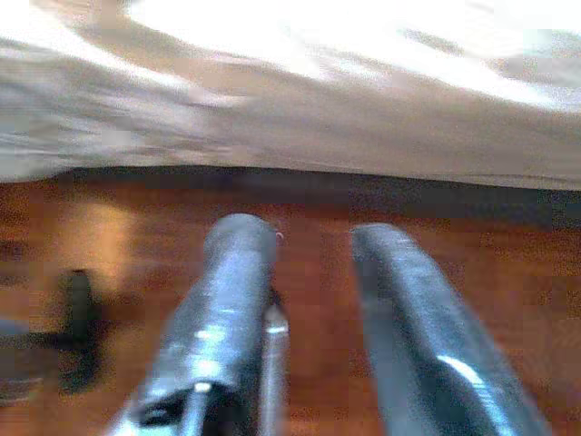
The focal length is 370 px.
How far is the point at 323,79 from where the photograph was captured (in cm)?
30.4

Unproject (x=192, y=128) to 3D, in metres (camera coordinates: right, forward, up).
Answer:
(-0.091, 0.350, 0.084)

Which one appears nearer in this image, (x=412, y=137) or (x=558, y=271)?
(x=412, y=137)

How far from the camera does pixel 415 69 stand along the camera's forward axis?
1.000 ft

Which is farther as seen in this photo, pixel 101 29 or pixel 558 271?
pixel 558 271

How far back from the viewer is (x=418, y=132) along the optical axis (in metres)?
0.36

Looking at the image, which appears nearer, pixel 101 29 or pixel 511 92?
pixel 101 29

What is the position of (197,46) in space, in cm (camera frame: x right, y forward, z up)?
(-6.9, 27.7, 12.9)

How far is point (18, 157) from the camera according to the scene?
39.0 centimetres

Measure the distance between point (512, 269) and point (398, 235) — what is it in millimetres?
943

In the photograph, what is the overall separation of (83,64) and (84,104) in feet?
0.16

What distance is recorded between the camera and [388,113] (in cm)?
33.5

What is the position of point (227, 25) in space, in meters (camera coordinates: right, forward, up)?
(-0.045, 0.275, 0.144)

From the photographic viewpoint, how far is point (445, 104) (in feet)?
1.08

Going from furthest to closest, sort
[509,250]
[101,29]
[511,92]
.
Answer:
[509,250]
[511,92]
[101,29]

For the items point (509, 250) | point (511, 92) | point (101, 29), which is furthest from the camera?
point (509, 250)

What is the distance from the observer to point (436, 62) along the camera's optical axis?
0.996 feet

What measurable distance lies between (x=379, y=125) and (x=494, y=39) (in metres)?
0.12

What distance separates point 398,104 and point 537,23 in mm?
130

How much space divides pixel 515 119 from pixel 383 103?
0.14 metres

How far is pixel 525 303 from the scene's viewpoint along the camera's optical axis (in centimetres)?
86.4

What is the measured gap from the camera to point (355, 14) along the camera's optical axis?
0.28m

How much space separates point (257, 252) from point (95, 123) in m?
0.34
